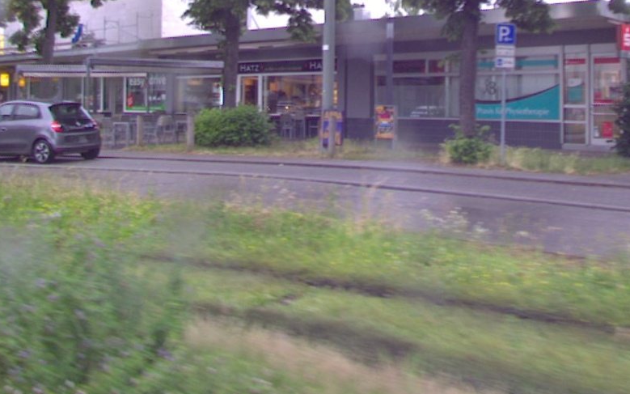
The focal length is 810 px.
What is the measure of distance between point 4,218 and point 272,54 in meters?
22.1

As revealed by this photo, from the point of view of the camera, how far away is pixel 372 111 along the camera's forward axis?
1077 inches

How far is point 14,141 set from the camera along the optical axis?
20417 millimetres

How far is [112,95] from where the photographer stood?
135ft

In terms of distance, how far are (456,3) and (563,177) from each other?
415cm

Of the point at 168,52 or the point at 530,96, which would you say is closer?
the point at 530,96

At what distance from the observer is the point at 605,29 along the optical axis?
20.7 metres

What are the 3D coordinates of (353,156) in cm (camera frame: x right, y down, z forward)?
(101, -99, 2057)

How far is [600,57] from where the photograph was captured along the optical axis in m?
21.0

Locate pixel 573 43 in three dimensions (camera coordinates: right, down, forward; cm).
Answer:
(716, -408, 2143)

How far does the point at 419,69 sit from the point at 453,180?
16.2 m

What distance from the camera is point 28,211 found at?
32.7ft

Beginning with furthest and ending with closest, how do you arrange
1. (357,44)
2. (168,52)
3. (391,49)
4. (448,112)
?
(168,52) > (357,44) > (448,112) > (391,49)

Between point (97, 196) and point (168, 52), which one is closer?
point (97, 196)

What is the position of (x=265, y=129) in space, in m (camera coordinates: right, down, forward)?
(-1.40, -1.91, 23.62)

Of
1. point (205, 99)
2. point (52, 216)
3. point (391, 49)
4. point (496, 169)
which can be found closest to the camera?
point (52, 216)

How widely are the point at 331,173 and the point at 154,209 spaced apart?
24.9 ft

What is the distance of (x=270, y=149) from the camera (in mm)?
23479

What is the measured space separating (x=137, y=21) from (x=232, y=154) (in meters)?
18.1

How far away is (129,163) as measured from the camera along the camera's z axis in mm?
20384

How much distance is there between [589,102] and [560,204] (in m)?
10.1

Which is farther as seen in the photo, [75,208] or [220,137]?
[220,137]

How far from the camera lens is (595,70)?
21.2 metres
